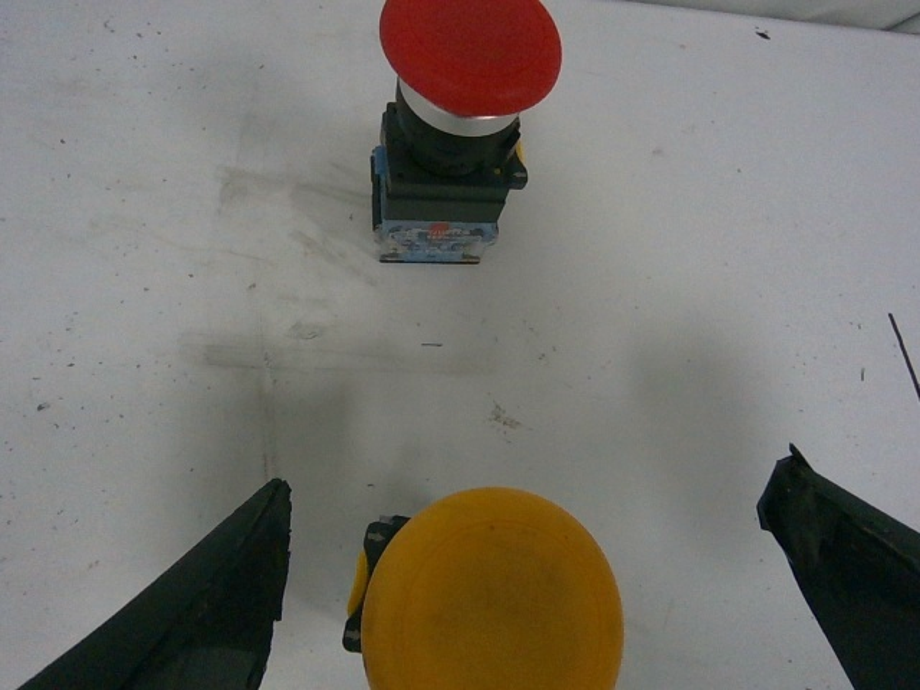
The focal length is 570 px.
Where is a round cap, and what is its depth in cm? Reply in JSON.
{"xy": [483, 58], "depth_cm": 11.5}
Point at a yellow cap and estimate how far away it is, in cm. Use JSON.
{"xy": [493, 595], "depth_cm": 7.8}
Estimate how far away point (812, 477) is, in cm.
9.0
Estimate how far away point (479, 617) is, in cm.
7.7
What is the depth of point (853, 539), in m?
0.08
